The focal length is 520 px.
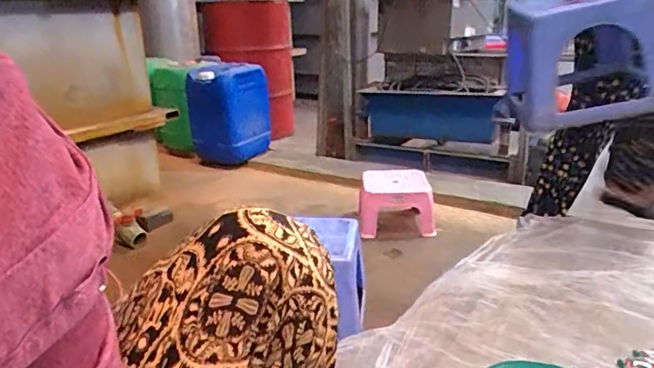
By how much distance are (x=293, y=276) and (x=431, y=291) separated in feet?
2.510

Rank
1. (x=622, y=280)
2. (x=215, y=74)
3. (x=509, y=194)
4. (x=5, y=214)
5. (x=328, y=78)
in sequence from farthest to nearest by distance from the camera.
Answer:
(x=328, y=78) → (x=215, y=74) → (x=509, y=194) → (x=622, y=280) → (x=5, y=214)

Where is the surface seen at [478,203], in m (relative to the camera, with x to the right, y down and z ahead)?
(0.576, 0.072, 1.954)

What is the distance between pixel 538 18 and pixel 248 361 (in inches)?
40.20

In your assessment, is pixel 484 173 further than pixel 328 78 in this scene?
No

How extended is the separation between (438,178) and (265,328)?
6.525ft

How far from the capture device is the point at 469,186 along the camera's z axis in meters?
2.088

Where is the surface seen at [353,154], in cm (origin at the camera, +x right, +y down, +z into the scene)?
(13.5, -15.2, 266.8)

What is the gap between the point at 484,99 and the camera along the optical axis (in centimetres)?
235.8

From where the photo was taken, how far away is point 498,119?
2.326 m

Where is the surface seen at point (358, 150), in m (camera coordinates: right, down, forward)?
(0.163, -0.173, 2.683)

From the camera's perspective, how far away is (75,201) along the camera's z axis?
7.29 inches

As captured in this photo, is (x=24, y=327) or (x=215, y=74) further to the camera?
(x=215, y=74)

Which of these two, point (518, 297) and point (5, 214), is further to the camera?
point (518, 297)

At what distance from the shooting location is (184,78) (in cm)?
240.1

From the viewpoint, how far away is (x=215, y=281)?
0.997ft

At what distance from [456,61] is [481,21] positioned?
0.289m

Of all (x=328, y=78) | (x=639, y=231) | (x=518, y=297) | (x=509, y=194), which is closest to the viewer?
(x=518, y=297)

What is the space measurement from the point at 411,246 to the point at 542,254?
543 millimetres

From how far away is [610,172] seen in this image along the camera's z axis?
1505mm

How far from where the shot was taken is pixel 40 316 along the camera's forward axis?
0.174 metres

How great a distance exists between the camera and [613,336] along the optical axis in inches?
35.73
